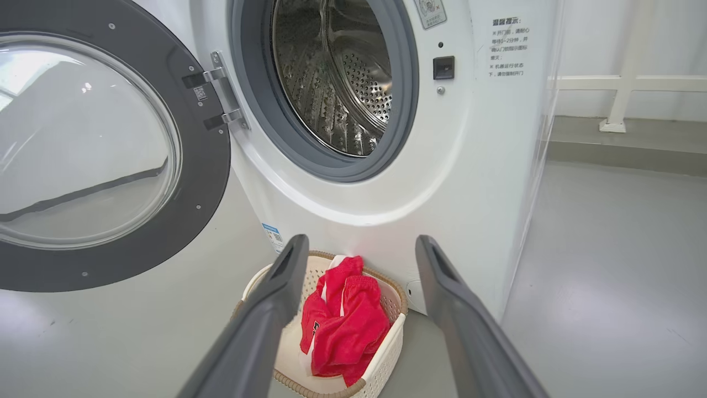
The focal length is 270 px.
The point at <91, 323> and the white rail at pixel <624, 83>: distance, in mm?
1770 millimeters
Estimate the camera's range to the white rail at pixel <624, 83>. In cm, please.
81 centimeters
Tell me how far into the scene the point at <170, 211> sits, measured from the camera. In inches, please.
19 inches
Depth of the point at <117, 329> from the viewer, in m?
0.70 meters
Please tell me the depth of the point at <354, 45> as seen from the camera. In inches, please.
26 inches
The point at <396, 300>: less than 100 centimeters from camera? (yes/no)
yes
